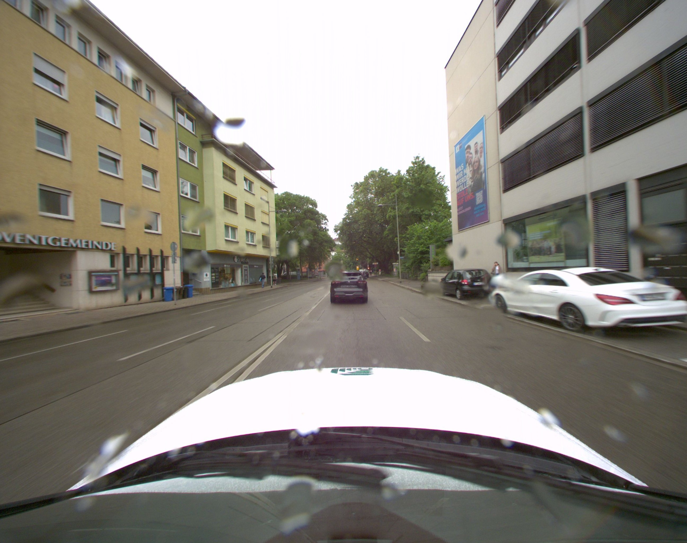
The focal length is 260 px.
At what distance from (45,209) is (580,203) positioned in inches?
939

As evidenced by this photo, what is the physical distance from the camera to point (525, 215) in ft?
43.7

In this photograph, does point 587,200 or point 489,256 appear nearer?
point 587,200

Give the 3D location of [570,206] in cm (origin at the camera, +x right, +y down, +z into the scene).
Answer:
(981, -275, 1137)

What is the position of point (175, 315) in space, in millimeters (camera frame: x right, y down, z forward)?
(-7643, 1975, 11364)

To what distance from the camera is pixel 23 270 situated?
13.7 m

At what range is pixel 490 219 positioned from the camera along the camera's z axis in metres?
16.4

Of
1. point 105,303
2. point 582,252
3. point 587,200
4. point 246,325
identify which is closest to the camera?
point 246,325

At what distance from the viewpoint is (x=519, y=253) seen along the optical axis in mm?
15093

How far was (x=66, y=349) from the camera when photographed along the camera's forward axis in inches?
239

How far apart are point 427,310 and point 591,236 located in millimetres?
7202

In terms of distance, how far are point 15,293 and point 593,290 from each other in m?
24.5

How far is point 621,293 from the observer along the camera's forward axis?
5.15m

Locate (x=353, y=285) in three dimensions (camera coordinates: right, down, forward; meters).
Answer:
(0.23, 0.67, 11.62)

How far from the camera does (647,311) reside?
4973 millimetres

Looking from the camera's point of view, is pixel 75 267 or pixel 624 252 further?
pixel 75 267

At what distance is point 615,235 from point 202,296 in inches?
959

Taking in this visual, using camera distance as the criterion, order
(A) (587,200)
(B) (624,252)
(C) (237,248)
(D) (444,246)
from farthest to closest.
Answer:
(D) (444,246) > (C) (237,248) > (A) (587,200) > (B) (624,252)

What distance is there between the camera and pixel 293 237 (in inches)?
1868

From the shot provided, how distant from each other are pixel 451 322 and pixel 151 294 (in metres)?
18.5

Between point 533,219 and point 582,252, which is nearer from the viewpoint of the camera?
point 582,252

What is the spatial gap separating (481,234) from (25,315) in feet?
79.2

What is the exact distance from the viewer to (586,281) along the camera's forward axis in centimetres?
574
